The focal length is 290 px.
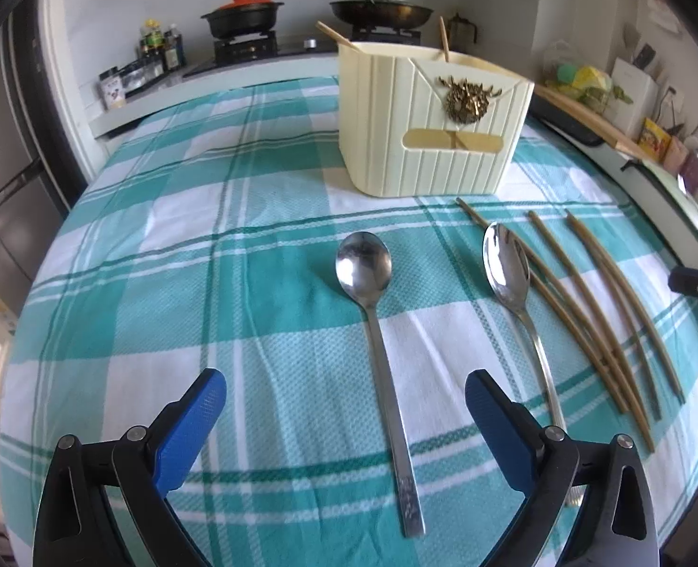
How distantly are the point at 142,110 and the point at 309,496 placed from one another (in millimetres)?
763

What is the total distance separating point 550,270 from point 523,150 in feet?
0.82

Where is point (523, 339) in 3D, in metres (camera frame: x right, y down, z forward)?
(0.114, 0.036, 0.162)

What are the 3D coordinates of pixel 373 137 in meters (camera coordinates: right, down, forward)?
(0.019, -0.112, 0.202)

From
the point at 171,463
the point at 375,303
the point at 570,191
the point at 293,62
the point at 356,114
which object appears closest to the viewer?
the point at 171,463

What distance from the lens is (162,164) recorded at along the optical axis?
30.4cm

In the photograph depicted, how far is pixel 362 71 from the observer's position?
0.17 m

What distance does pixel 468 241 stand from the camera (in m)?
0.21

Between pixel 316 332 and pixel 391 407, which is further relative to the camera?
pixel 316 332

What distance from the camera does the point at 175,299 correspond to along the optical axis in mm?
176

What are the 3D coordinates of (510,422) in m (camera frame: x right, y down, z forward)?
(0.050, 0.042, 0.071)

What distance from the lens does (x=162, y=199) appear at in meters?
0.25

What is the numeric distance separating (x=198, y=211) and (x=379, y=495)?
0.848 feet

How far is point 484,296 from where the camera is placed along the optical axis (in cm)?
18.3

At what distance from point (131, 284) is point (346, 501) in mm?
213

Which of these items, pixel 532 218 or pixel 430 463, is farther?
pixel 532 218

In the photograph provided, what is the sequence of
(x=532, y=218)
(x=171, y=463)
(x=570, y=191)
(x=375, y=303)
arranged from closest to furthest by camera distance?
(x=171, y=463) → (x=375, y=303) → (x=532, y=218) → (x=570, y=191)

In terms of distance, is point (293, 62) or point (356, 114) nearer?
point (356, 114)

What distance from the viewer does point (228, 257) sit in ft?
0.65

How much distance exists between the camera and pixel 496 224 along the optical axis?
0.19m

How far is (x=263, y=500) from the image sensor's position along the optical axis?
0.346 ft

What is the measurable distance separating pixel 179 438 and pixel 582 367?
0.23 metres

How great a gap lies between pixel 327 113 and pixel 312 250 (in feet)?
0.94
